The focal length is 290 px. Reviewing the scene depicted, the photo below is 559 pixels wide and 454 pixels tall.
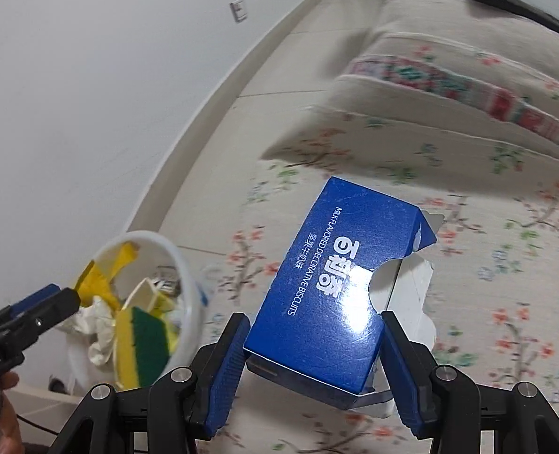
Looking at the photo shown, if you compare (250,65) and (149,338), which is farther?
(250,65)

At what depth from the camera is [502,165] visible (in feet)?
0.571

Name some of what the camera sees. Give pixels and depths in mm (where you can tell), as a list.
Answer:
- bin [188,277]
- blue biscuit box [336,272]: 108 mm

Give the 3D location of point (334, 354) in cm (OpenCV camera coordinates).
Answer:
(1.8, 4.4, 9.1)

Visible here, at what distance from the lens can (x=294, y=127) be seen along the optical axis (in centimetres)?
25.0

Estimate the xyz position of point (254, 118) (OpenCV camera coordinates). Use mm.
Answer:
(-84, -343, 872)

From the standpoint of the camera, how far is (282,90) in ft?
3.026

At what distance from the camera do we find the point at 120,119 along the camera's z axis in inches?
22.85

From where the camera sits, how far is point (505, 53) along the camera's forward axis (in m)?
0.133

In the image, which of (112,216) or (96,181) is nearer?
(96,181)

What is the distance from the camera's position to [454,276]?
0.548ft

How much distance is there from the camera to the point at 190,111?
2.616 ft

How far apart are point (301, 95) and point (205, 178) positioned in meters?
0.409

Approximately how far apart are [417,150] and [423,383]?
185 mm

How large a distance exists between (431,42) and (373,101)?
0.216 feet

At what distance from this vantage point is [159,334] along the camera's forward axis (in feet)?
0.852

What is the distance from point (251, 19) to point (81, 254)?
1.039 meters

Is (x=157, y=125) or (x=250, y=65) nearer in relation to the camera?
(x=157, y=125)
